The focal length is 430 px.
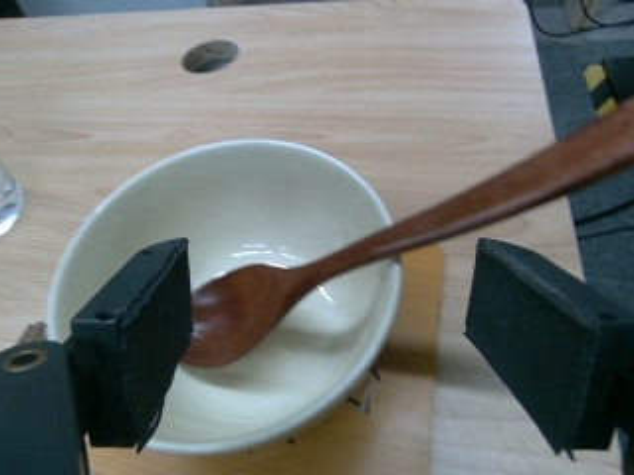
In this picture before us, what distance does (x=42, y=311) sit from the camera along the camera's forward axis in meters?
0.22

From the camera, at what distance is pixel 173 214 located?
0.19m

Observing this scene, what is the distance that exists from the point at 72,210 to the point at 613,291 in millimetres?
927

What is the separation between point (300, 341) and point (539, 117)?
0.660 feet

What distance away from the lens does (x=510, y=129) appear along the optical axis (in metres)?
0.27

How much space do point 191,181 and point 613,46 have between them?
150.2cm

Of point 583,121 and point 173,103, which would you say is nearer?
point 173,103

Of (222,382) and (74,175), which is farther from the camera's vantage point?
(74,175)

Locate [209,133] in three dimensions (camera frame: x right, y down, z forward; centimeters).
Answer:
(-7.5, -7.2, 29.5)

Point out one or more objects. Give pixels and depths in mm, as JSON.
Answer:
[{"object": "wooden coaster", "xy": [413, 416], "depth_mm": 173}, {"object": "white bowl", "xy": [270, 165], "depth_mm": 182}, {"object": "brown wooden spoon", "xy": [426, 224], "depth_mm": 130}]

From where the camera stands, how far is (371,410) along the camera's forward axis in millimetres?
176

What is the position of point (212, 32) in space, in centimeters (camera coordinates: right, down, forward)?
(-9.4, -18.4, 38.0)

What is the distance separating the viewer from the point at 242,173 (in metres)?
0.19

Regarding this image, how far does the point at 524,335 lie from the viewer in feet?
0.27

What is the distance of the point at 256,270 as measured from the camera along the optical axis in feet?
0.57

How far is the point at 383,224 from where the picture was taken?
0.15m

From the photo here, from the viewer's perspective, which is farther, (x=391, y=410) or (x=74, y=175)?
(x=74, y=175)
